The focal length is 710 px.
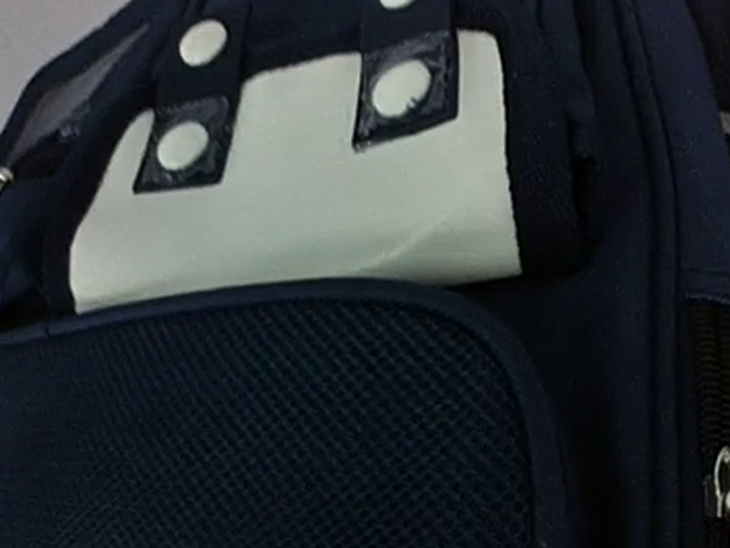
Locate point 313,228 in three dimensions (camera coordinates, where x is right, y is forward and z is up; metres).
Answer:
(-0.010, 0.142, 0.009)

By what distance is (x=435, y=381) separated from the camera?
0.349ft

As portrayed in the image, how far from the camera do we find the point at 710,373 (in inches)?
4.33

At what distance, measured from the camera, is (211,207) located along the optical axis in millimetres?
156

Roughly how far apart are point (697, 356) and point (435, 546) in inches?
2.20

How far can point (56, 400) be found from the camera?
0.487 ft

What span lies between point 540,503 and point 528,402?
0.049 ft

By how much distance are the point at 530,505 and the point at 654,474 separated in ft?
0.084

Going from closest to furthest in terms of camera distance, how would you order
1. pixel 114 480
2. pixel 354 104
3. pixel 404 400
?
pixel 404 400
pixel 114 480
pixel 354 104

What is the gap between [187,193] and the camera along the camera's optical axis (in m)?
0.161

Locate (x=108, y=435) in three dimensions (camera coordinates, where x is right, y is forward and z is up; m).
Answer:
(-0.052, 0.135, -0.032)

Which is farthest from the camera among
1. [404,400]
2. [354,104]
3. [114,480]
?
[354,104]

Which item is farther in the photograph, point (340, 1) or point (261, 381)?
point (340, 1)

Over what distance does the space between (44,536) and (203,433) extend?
4.6 cm

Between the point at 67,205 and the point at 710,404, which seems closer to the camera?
the point at 710,404

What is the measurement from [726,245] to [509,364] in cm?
5.3

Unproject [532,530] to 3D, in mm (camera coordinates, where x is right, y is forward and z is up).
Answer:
(22, 89, -34)

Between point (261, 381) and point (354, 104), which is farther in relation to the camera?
point (354, 104)

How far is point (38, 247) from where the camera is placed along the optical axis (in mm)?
179

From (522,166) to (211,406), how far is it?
7.1 cm

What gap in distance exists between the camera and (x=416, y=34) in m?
0.153

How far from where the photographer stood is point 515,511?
91 mm

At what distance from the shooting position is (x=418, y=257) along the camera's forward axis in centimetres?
13.2
